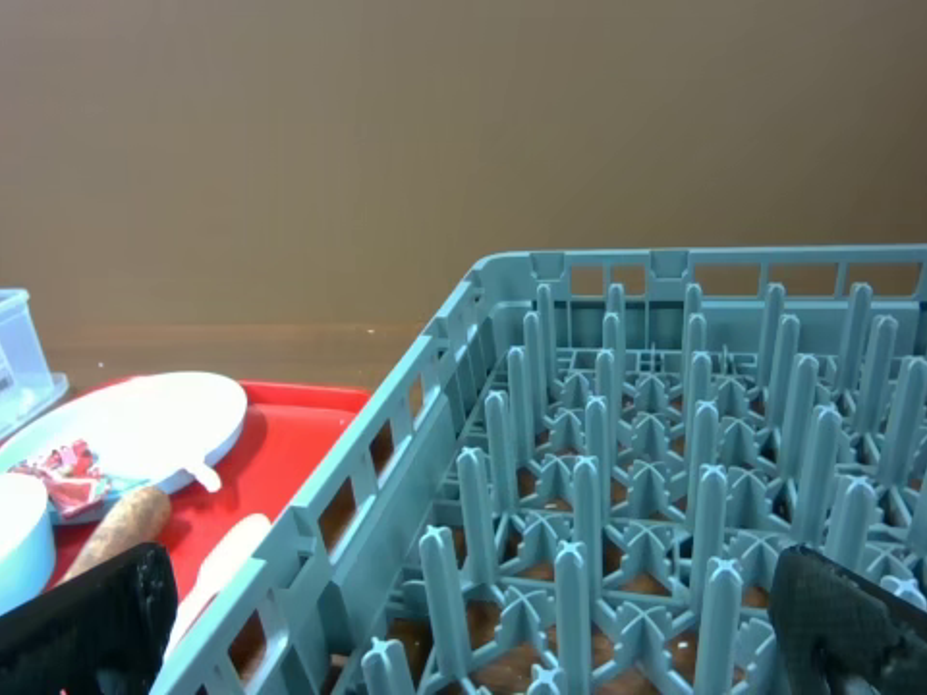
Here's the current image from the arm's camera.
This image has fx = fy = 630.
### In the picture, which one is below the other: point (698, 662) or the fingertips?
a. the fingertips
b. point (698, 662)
b. point (698, 662)

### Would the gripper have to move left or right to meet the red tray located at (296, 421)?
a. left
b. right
a. left

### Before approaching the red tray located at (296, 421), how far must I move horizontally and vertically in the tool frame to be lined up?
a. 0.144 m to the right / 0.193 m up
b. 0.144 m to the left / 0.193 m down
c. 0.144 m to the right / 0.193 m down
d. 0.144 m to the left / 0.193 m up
b. 0.144 m to the left / 0.193 m down

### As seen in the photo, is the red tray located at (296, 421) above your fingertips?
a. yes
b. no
a. yes

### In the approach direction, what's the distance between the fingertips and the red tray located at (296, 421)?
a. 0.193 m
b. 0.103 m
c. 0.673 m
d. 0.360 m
d. 0.360 m

